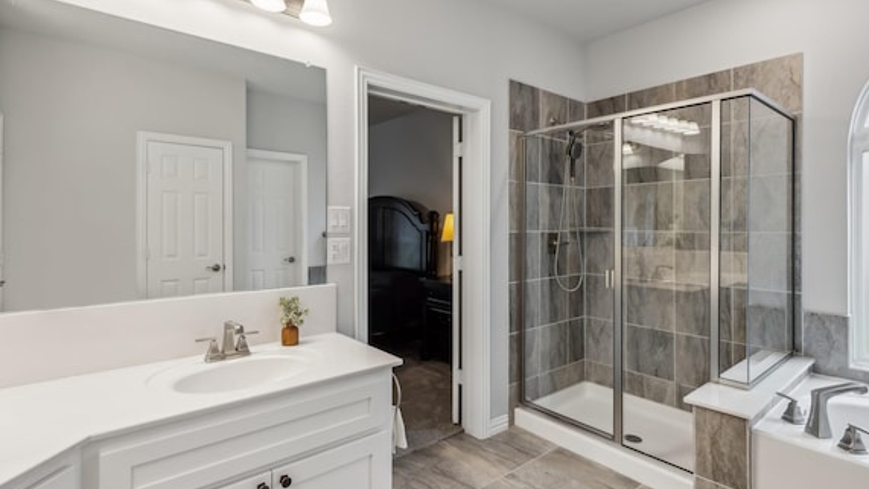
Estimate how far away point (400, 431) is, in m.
1.860
